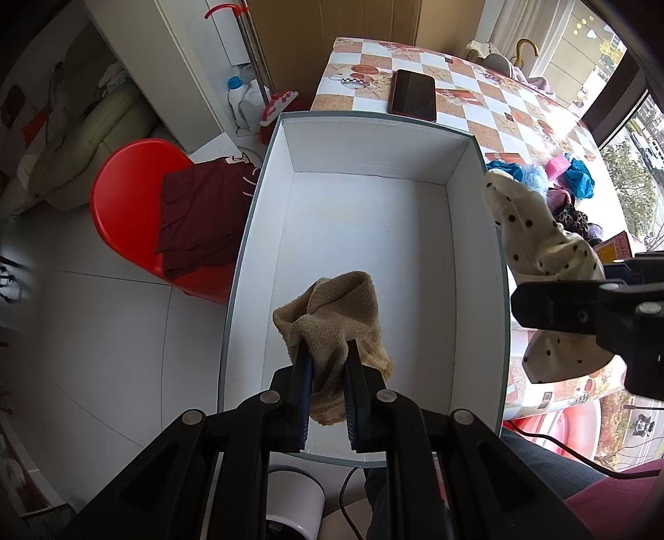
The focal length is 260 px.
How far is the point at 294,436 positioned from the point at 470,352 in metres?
0.202

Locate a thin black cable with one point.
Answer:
[579, 457]

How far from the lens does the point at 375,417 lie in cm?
7.4

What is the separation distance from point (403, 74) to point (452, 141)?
276 mm

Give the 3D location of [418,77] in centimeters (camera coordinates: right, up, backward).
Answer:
(17.6, 39.0, -34.1)

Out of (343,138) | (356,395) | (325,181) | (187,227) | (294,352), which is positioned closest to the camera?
(356,395)

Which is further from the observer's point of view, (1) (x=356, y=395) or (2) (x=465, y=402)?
(2) (x=465, y=402)

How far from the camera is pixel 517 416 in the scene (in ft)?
0.718

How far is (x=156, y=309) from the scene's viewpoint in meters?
0.862

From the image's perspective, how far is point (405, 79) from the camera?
1.118 feet

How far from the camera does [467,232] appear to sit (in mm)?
232

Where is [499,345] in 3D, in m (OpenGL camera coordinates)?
(0.132, -0.047, -0.156)

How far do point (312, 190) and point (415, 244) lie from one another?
137 millimetres

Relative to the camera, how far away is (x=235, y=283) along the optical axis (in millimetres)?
170

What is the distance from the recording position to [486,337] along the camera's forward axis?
0.179 meters

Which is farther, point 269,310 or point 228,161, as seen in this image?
point 228,161

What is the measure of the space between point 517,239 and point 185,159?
73.0 cm

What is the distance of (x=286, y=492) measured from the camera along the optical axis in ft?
1.845
